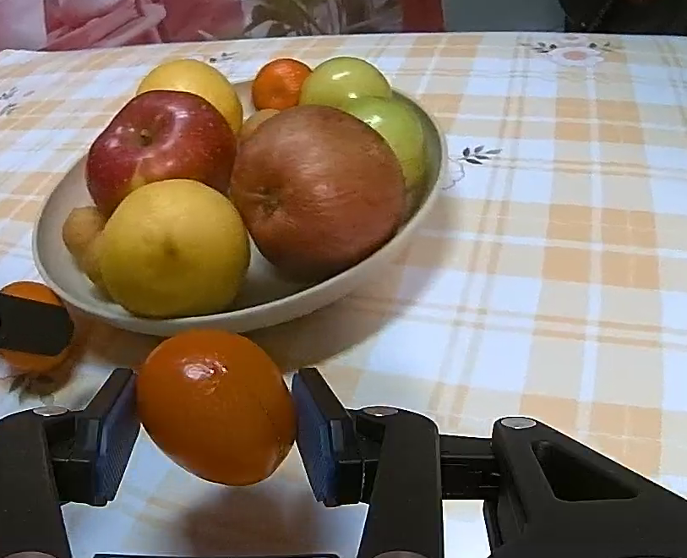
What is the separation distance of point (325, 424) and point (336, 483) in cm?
1.1

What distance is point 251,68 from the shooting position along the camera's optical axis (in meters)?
0.441

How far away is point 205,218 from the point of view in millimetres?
210

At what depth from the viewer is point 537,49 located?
39.8cm

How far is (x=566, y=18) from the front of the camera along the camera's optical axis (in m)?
1.450

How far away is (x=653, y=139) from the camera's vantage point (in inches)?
11.63

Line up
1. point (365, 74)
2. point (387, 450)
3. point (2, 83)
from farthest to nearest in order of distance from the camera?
point (2, 83) → point (365, 74) → point (387, 450)

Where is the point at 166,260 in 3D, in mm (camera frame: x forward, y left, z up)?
(205, 59, 6)

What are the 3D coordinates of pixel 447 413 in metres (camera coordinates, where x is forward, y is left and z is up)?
(0.202, -0.035, -0.043)

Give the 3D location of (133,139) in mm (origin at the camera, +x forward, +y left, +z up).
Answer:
(254, 89, 59)

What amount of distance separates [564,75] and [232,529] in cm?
31.9

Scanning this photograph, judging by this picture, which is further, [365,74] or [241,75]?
[241,75]

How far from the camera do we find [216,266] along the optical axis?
21.1 centimetres

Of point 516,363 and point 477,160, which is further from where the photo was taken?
point 477,160

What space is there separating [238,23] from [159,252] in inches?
29.06

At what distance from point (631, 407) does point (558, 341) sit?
0.122 ft

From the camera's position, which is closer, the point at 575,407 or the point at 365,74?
the point at 575,407

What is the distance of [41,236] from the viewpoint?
0.271 metres

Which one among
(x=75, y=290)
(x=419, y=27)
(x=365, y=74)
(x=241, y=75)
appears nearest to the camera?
(x=75, y=290)

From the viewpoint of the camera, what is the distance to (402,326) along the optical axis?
9.20 inches

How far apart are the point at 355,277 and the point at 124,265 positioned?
3.15 inches

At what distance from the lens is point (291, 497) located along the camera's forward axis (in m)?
0.186

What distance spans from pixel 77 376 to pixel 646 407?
0.696 feet
